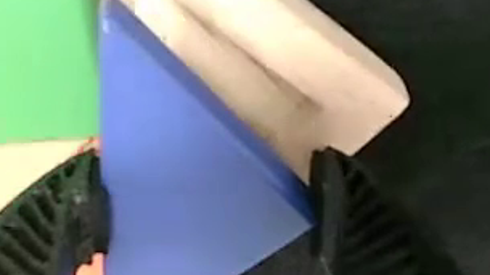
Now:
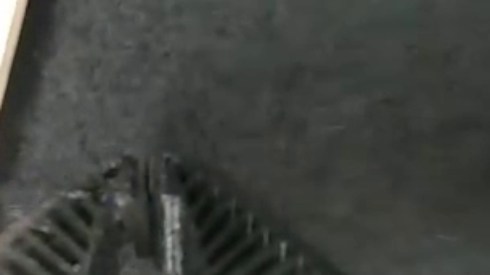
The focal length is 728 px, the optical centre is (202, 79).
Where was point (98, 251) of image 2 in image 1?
on the gripper
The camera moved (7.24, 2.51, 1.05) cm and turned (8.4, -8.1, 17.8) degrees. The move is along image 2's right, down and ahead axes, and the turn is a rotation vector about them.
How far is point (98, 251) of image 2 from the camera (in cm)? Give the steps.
Same point in image 1: it moves with the camera, so can't triangulate
Estimated depth ≈ 10.5 cm
